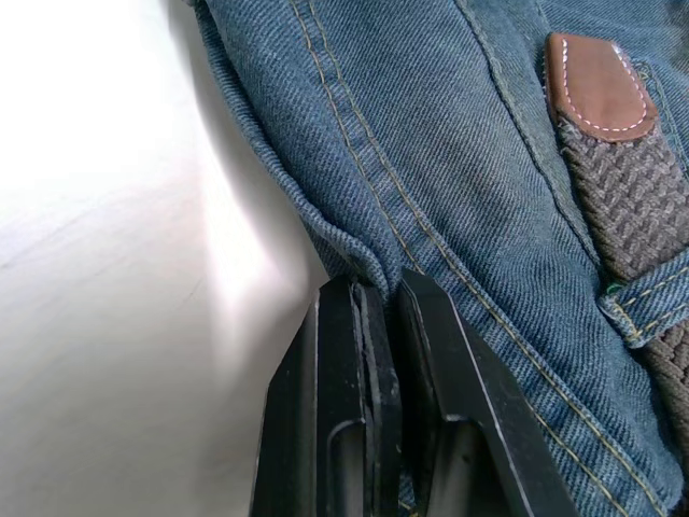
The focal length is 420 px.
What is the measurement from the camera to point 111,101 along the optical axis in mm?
99

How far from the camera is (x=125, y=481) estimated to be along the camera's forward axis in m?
0.080

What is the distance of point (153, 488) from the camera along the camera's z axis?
0.265 feet

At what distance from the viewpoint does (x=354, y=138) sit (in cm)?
10.1

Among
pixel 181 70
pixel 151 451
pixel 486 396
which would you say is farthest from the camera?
pixel 181 70

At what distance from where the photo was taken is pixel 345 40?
0.107 meters

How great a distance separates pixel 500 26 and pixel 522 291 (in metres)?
0.083

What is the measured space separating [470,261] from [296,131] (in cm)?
5.0

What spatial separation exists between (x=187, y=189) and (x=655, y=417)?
124 mm

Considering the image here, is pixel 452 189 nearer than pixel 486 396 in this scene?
No

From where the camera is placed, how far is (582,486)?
8.2 centimetres

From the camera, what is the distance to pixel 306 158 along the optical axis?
0.091 metres

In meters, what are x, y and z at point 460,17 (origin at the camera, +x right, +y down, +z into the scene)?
(0.033, -0.065, 0.115)

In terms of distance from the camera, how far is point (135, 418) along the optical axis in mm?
84

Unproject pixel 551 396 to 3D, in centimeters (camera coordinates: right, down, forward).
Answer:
(4.5, 3.1, 8.9)

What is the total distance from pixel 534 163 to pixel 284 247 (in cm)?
7.0

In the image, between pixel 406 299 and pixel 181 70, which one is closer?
pixel 406 299

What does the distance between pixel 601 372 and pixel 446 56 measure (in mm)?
87

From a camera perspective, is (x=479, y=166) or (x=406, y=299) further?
(x=479, y=166)

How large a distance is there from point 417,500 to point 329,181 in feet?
0.202

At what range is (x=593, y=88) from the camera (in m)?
0.128

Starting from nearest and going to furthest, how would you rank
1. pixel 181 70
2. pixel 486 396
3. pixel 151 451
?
pixel 486 396 → pixel 151 451 → pixel 181 70

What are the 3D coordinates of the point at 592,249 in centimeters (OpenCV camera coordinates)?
(6.7, -0.1, 11.1)
